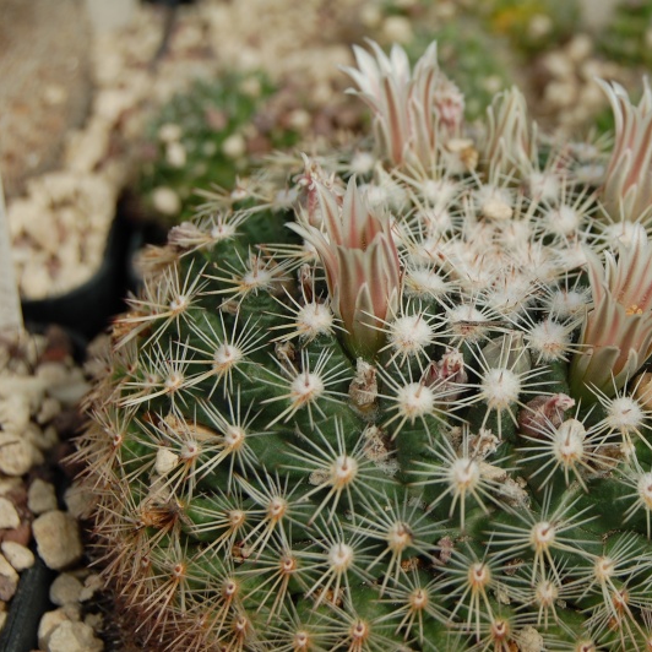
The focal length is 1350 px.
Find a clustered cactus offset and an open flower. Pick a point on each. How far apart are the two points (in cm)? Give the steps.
Clustered cactus offset: pixel (207, 141), depth ≈ 22.1 cm
Open flower: pixel (353, 260), depth ≈ 14.8 cm
Gap across the image ≈ 3.9 cm
Depth gap = 22.1 - 14.8 = 7.3 cm
Straight-line distance = √(gap across the image² + depth gap²) = √(3.9² + 7.3²) = 8.3 cm
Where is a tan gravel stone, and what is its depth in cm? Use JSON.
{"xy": [58, 539], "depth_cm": 17.2}
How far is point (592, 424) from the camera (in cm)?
15.3
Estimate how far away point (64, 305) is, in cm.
20.5
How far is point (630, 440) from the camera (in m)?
0.151
